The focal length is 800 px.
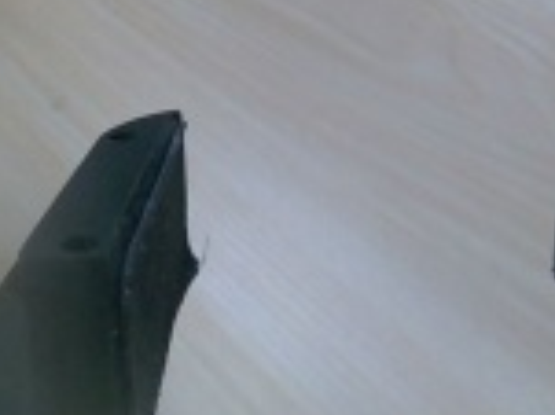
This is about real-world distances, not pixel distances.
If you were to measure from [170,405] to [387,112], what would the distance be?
103 millimetres

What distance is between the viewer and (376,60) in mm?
250

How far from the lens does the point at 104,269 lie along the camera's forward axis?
73mm

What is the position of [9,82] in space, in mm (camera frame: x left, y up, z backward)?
(95, 45, -284)

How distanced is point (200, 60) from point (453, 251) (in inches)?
4.42

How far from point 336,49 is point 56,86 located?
0.323 feet

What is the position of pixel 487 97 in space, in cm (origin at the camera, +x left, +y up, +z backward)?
(-6.2, 3.3, -23.2)

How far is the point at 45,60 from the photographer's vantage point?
0.287 metres

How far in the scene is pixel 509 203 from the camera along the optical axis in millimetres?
211

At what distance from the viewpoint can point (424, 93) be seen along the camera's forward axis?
0.238 metres

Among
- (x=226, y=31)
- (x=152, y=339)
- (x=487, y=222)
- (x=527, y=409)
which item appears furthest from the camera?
(x=226, y=31)

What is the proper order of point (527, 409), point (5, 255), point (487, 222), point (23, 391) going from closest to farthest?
point (23, 391), point (527, 409), point (487, 222), point (5, 255)

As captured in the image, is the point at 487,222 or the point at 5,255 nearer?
the point at 487,222

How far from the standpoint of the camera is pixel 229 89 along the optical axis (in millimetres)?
258

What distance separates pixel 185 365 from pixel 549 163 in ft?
0.360

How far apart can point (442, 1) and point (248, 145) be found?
82mm

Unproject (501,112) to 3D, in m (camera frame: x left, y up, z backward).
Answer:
(-0.065, 0.028, -0.228)

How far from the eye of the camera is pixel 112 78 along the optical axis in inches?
10.78

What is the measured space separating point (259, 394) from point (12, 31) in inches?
7.11

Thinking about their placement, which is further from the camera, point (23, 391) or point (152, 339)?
point (152, 339)

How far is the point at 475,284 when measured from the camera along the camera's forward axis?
201 millimetres

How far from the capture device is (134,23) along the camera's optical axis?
0.942 feet
